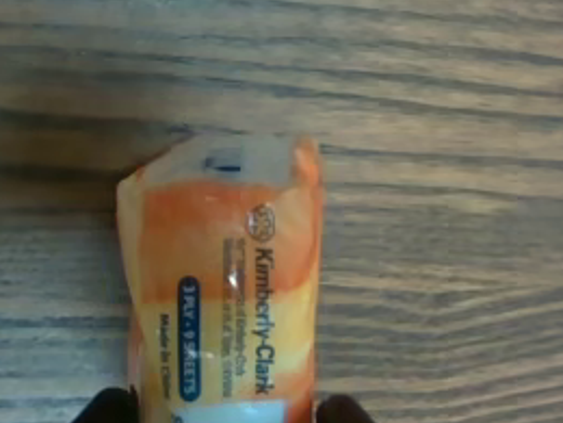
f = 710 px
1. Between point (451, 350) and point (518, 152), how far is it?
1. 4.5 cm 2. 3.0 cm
1
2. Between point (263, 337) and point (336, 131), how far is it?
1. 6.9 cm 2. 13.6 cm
1
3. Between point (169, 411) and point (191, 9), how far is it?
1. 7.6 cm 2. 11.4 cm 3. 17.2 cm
1
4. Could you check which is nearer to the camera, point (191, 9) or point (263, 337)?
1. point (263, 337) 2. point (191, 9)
1
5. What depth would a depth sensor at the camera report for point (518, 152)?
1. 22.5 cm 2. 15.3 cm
2
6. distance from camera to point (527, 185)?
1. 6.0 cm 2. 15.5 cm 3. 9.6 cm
2
